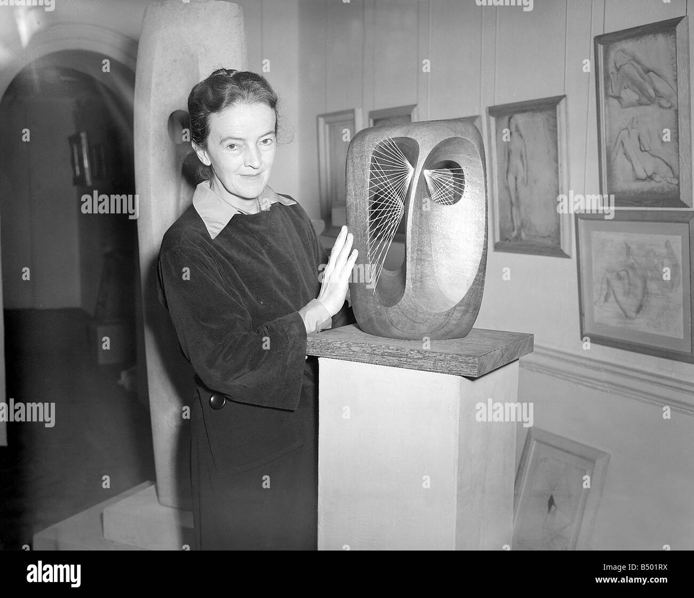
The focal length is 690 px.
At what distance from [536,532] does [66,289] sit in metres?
2.04

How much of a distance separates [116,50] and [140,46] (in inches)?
16.2

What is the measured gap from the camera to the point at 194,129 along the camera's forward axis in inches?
53.6

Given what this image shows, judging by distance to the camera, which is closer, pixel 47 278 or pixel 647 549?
pixel 647 549

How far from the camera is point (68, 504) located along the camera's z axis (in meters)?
2.41

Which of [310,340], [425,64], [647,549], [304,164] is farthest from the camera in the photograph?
[304,164]

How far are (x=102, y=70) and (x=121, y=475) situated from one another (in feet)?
5.30

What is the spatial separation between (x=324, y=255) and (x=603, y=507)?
46.4 inches

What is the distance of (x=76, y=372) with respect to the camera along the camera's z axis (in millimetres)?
2850

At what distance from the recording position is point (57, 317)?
281 centimetres

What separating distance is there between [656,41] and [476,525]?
1.34 meters

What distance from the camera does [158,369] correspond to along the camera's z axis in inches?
82.4

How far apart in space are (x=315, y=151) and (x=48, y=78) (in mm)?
1041

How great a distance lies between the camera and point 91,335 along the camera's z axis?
117 inches

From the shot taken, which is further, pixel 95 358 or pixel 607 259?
pixel 95 358

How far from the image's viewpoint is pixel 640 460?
1.99 metres

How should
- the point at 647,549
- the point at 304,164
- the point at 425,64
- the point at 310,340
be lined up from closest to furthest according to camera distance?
the point at 310,340 < the point at 647,549 < the point at 425,64 < the point at 304,164

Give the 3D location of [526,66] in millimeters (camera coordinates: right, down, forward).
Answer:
(566, -732, 2180)

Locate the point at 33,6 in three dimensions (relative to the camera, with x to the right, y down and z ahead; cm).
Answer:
(-93, -87, 206)

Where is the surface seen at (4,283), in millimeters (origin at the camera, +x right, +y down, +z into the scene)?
(-1242, -56, 2508)

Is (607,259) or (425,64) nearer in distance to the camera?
(607,259)

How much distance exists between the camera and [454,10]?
2332 mm

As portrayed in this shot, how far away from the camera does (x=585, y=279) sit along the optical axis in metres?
2.11
